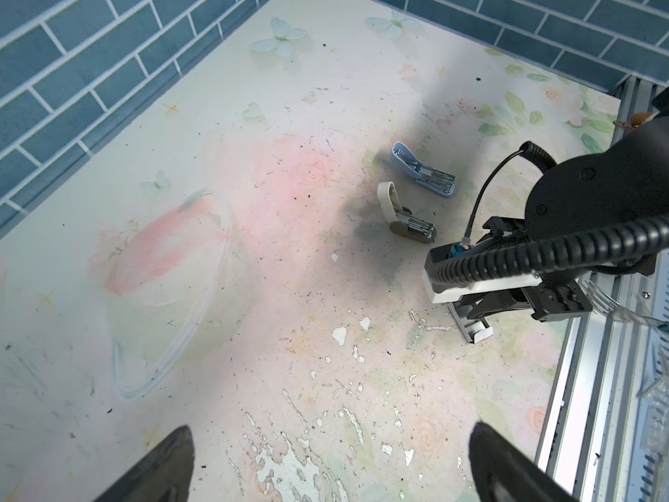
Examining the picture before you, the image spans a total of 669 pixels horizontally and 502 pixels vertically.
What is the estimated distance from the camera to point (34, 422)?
0.944 ft

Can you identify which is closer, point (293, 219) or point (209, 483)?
point (209, 483)

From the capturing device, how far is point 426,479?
0.284 meters

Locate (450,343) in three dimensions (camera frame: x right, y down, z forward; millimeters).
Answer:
(145, 109, 347)

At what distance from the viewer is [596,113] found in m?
0.535

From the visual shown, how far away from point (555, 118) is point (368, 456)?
0.599 meters

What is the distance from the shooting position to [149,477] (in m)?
0.066

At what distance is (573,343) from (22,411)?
25.87 inches

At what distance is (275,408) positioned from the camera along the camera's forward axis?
12.04 inches

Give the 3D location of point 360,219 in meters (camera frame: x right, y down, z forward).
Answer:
(0.036, -0.040, 0.415)

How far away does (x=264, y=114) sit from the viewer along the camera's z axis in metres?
0.494

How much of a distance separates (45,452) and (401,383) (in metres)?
0.392

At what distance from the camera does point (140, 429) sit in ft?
0.951

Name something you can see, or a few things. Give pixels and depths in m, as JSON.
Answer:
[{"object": "counter", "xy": [243, 260], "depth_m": 0.379}]

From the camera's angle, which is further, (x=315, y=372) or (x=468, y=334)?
(x=468, y=334)

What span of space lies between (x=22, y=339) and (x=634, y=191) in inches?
22.14

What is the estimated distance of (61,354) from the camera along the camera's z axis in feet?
1.046

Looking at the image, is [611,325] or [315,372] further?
[611,325]
